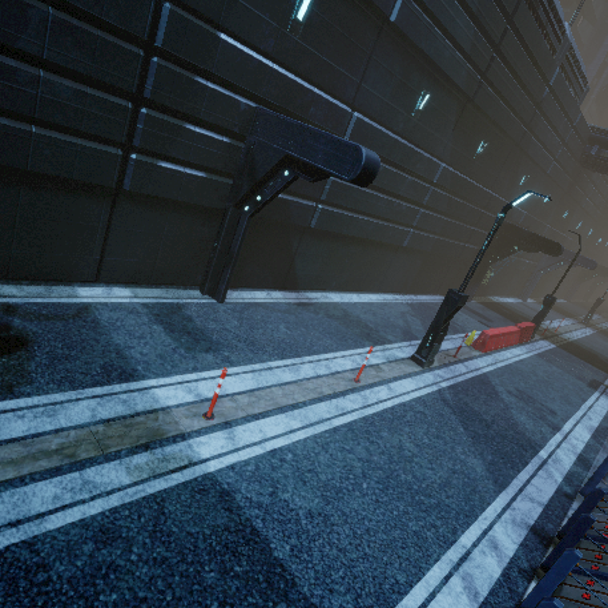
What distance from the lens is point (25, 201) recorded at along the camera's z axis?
828 cm

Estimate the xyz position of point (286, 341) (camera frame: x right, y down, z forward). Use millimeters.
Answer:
(-428, 974, 10948)

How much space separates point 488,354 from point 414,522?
11.6 m

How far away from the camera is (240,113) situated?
33.0 feet

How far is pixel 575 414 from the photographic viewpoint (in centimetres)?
1398

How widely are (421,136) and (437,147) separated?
134 centimetres

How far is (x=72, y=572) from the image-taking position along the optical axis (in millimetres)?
4282

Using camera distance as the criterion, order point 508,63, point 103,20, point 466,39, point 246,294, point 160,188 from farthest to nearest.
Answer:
point 508,63 > point 466,39 > point 246,294 > point 160,188 > point 103,20

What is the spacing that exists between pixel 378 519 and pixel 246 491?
2.09 metres

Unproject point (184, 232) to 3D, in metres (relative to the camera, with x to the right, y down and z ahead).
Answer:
(-2.99, -1.79, 10.86)

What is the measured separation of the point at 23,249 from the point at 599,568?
11.6 metres

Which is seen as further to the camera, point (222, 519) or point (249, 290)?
point (249, 290)

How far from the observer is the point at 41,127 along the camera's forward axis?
782 cm

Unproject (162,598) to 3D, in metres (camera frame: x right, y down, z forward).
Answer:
(-1.44, 3.02, 4.35)

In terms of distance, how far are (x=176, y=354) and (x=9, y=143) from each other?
461 centimetres

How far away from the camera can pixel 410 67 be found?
1329cm

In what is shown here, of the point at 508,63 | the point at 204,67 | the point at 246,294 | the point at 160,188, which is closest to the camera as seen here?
the point at 204,67

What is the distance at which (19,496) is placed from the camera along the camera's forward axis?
4820 mm

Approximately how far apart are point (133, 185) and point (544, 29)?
1873 centimetres

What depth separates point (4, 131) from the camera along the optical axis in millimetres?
7377

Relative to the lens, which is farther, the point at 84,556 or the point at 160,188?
the point at 160,188

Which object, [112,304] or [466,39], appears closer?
[112,304]

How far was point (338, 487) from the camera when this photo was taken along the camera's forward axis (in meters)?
6.73
